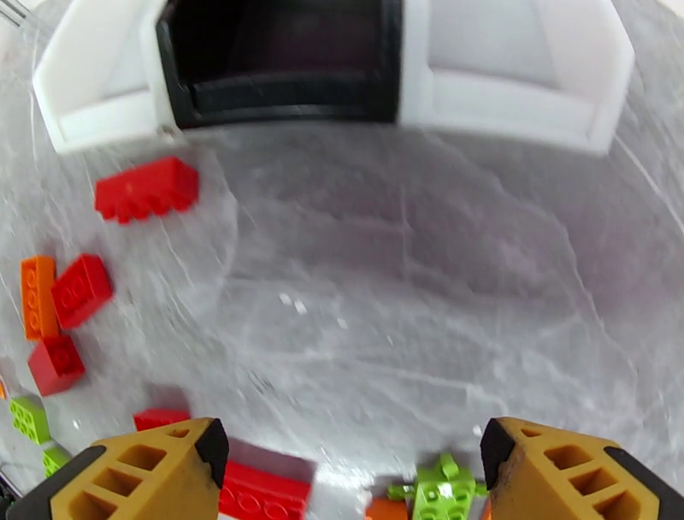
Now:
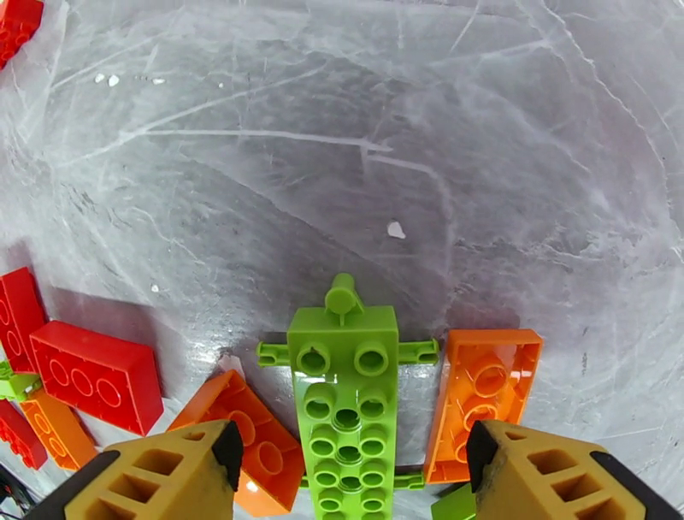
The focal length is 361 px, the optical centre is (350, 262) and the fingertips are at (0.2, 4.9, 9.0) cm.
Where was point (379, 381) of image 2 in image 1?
[461, 506]
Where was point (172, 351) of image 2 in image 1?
[324, 488]
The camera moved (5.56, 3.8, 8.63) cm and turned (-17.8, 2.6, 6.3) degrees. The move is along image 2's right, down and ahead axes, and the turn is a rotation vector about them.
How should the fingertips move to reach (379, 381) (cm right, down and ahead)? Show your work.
In image 1: (461, 506)
Lens distortion: too large to triangulate
Depth ≈ 9.8 cm
Right of the camera ≈ 0.8 cm
Down from the camera ≈ 3.4 cm
Offset = (right, down, depth) - fingertips = (0.8, 3.4, 9.8) - (0.2, 4.9, 9.0) = (0.6, -1.5, 0.8) cm
Would closing now pinch that exact spot? maybe
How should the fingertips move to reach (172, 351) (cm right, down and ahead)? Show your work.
In image 1: (324, 488)
Lens distortion: too large to triangulate
Depth ≈ 12.4 cm
Right of the camera ≈ -7.0 cm
Down from the camera ≈ 3.5 cm
Offset = (right, down, depth) - fingertips = (-7.0, 3.5, 12.4) - (0.2, 4.9, 9.0) = (-7.2, -1.4, 3.4) cm
Would closing now pinch that exact spot? no
